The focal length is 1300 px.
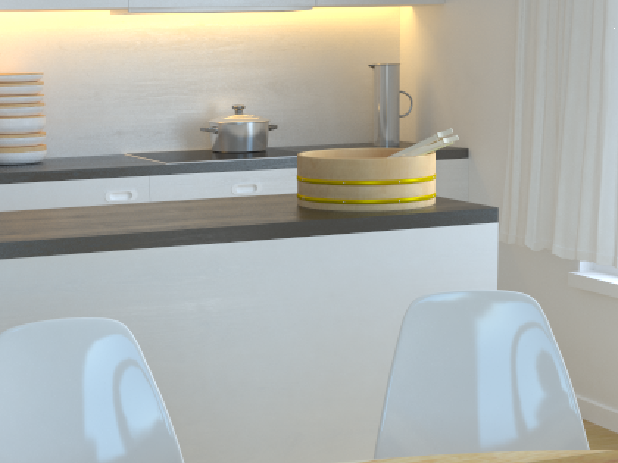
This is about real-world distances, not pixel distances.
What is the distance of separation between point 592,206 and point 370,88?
160cm

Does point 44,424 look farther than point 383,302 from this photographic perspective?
No

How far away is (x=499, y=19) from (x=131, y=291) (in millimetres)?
2667

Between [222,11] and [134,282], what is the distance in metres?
2.38

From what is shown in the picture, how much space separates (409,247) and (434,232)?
8 centimetres

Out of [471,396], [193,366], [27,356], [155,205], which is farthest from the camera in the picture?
[155,205]

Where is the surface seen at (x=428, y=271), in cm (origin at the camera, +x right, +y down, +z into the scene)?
(31, 10, 342)

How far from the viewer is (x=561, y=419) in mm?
2551

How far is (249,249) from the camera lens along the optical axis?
3.20 metres

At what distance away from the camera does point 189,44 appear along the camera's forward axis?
5.58 m

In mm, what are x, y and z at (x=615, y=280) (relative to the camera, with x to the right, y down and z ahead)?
(1071, 173, 4725)

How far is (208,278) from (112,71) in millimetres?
2485

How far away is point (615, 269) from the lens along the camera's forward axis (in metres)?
4.82

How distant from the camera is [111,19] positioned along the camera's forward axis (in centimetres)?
542

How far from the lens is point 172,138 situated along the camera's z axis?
220 inches

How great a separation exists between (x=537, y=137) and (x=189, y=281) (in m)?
2.15

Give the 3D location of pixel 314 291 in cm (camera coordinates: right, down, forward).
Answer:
(1, 15, 329)

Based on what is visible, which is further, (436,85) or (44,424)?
(436,85)

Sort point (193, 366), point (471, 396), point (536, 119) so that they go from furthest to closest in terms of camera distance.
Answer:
point (536, 119)
point (193, 366)
point (471, 396)

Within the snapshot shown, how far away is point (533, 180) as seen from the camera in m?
4.94

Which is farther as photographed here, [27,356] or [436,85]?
[436,85]

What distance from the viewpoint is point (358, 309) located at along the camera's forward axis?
3.35 m

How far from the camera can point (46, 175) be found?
4780 mm
